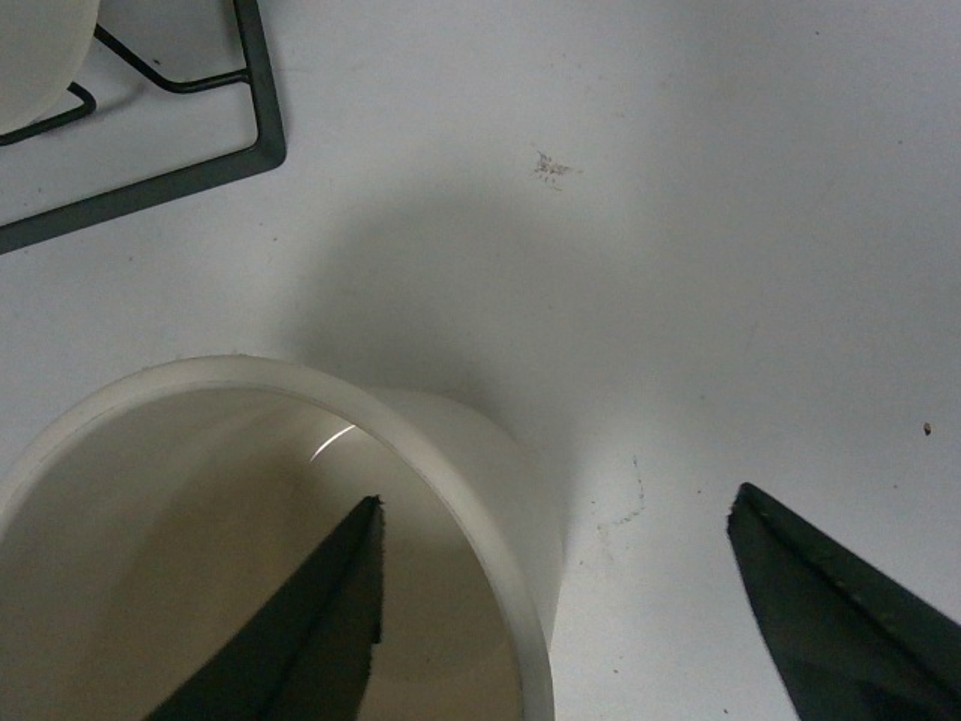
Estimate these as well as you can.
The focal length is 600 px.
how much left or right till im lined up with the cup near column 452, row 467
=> 0.5 inches to the left
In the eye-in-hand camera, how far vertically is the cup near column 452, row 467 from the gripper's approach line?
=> 0.6 inches up
